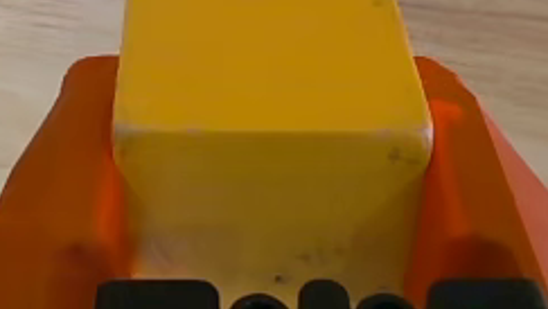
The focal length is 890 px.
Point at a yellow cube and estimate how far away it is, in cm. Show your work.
Position in the image: (267, 104)
Edge pixels: (113, 139), (433, 132)
Span in pixels = √((433 - 113)² + (139 - 132)²) = 320 px
Actual span ≈ 4.3 cm
Depth = focal length × actual span / span in pixels = 890 × 4.3 / 320 = 12.0 cm
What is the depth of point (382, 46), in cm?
13.0
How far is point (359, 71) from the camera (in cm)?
12.6
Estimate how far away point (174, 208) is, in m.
0.126
